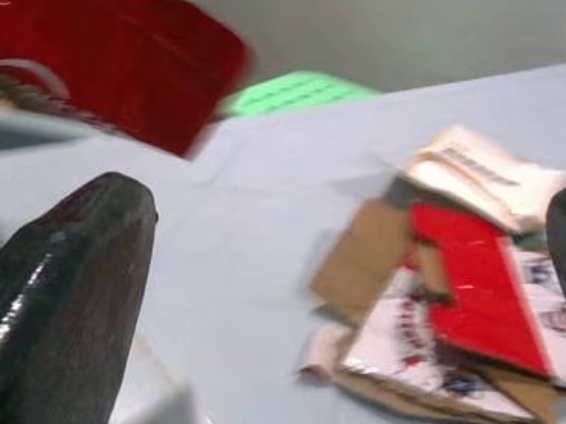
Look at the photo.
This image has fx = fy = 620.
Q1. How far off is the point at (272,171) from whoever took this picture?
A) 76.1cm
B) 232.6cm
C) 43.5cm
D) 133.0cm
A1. C) 43.5cm

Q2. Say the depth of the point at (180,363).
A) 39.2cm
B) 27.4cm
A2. B) 27.4cm

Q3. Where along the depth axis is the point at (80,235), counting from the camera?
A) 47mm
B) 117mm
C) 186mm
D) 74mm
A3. D) 74mm

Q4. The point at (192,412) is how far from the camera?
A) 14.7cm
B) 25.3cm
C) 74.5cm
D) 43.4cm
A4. B) 25.3cm

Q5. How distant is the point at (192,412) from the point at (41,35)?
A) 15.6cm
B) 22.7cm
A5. A) 15.6cm

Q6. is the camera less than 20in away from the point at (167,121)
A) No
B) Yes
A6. B) Yes

